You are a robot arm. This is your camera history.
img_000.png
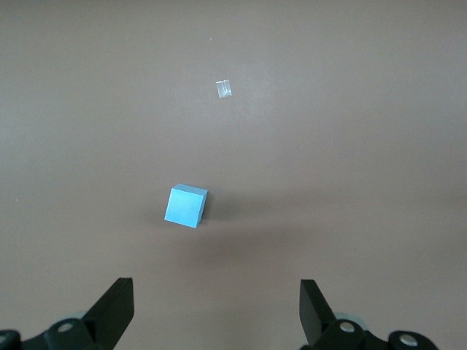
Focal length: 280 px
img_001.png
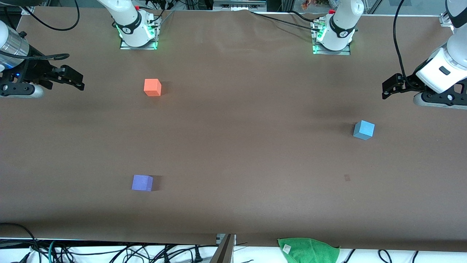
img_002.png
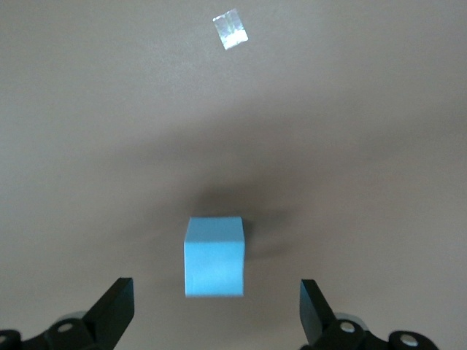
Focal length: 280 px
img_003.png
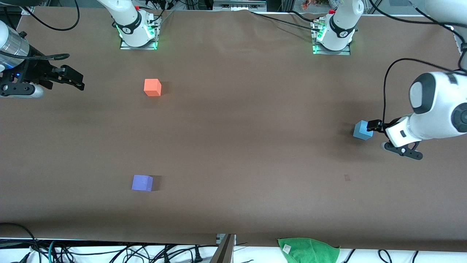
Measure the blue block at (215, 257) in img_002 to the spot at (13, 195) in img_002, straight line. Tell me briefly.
Best guess: 23.5 cm.
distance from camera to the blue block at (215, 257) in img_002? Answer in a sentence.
It's about 25.9 cm away.
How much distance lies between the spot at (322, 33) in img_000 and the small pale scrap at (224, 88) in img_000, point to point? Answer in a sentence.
That's roughly 20.4 cm.
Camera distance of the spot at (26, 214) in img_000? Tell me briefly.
Roughly 57.8 cm from the viewpoint.
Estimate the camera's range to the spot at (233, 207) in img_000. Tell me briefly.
56.6 cm.
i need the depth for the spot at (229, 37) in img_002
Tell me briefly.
Depth: 26.7 cm.
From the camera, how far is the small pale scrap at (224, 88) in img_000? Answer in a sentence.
It's roughly 52.8 cm from the lens.
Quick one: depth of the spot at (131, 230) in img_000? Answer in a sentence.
The spot at (131, 230) in img_000 sits about 57.8 cm away.
